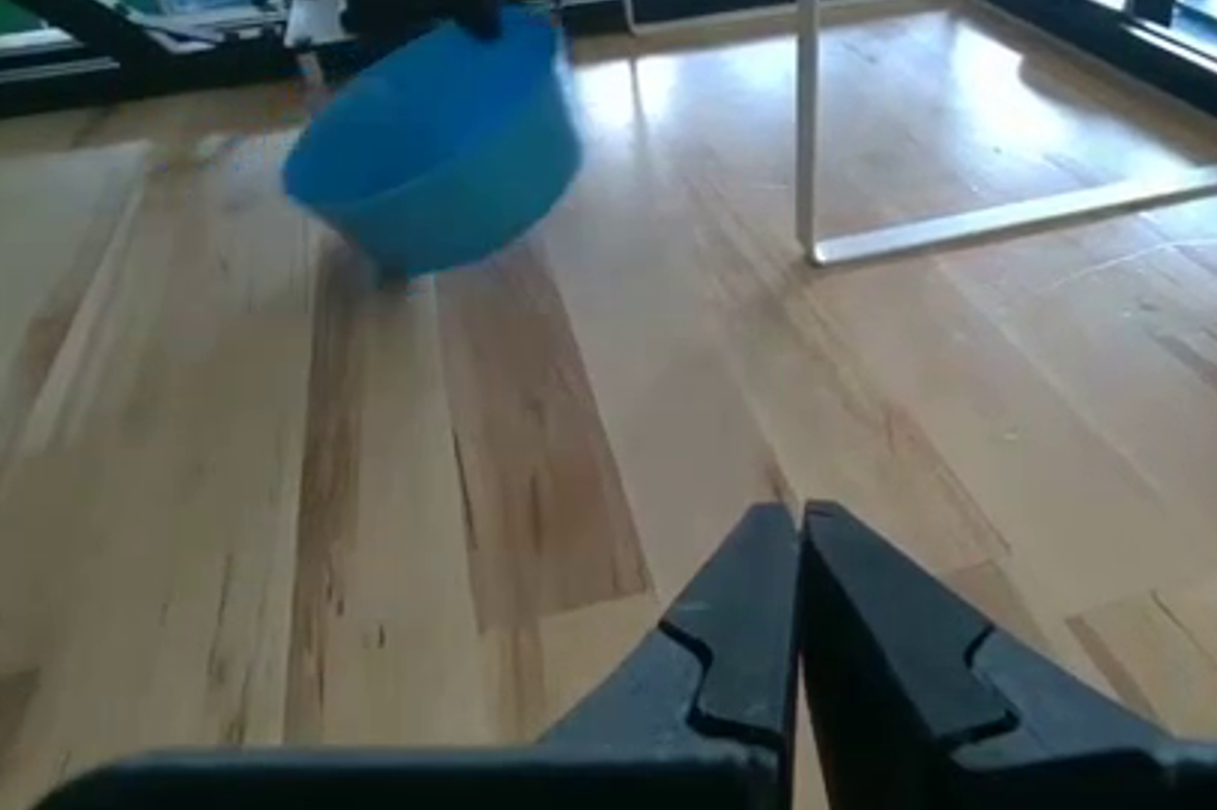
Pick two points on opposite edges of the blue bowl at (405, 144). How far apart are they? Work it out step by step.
Real size ≈ 9.8 cm
Opposite edges: (331, 226), (563, 72)
Size in pixels = √((563 - 331)² + (226 - 72)²) = 278 px
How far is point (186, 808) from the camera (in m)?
0.036
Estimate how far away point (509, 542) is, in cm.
26.1
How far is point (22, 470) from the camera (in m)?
0.295
